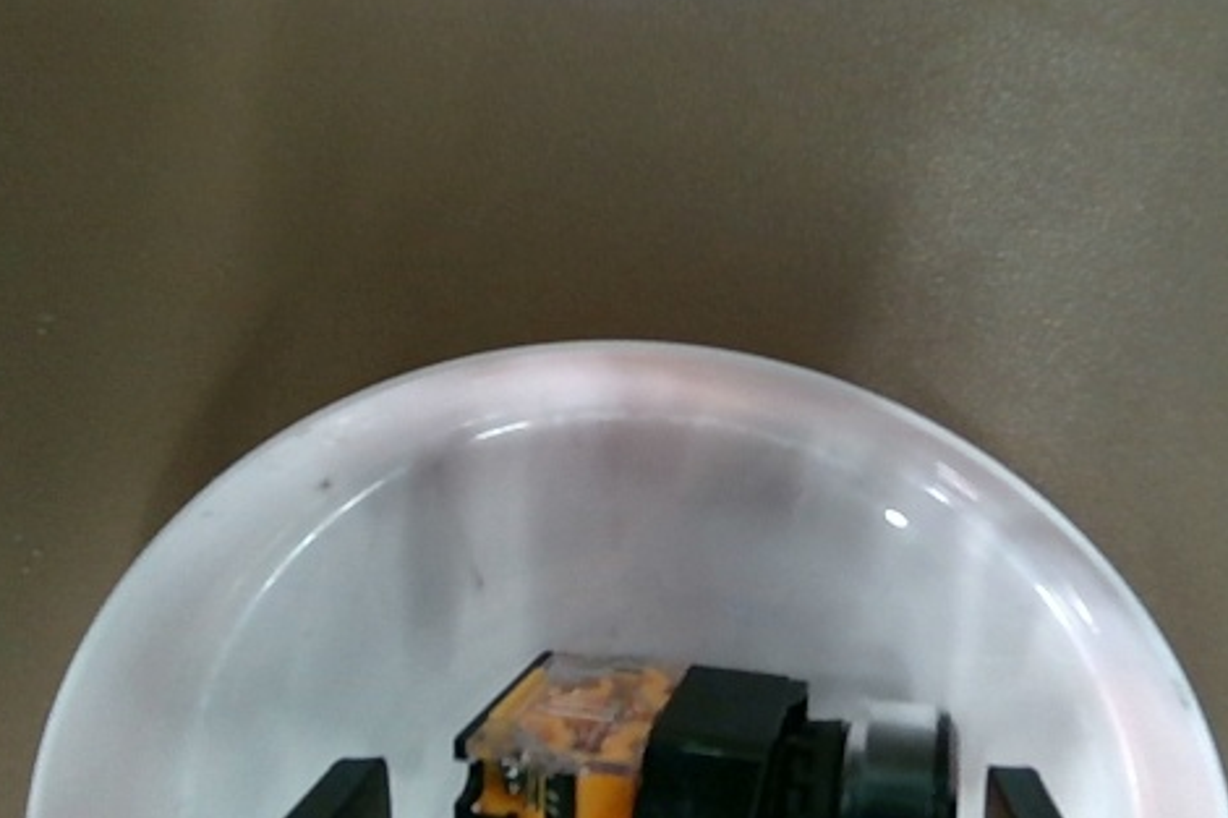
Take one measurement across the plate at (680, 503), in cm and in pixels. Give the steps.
Actual size ≈ 16.9 cm
Edge pixels: (61, 693), (1192, 693)
Apparent size = 1192 − 61 = 1131 px
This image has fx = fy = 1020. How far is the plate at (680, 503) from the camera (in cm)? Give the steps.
Distance from the camera = focal length × actual size / apparent size = 1020 × 16.9 / 1131 = 15.2 cm
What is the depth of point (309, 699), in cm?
16.3
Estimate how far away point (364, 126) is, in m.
0.152
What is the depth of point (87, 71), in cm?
15.1
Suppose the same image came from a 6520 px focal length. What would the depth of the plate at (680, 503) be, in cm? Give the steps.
Distance from the camera = focal length × actual size / apparent size = 6520 × 16.9 / 1131 = 97.4 cm
